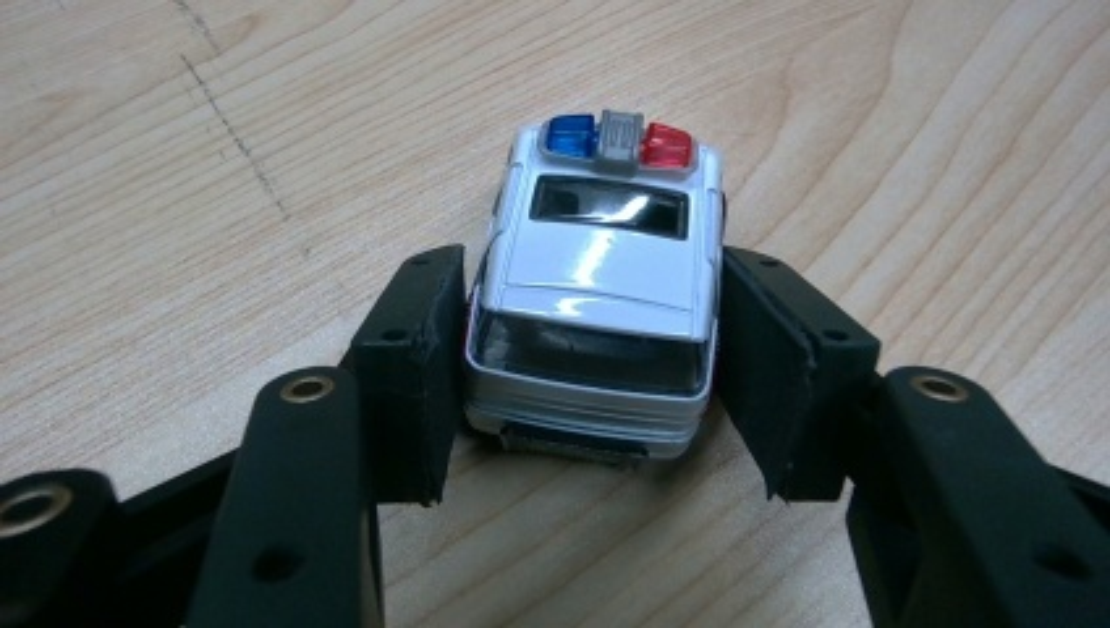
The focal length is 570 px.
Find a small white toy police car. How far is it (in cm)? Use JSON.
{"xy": [590, 331], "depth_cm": 8.3}
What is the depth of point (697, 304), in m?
0.08
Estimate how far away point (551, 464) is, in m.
0.10
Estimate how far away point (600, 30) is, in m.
0.15
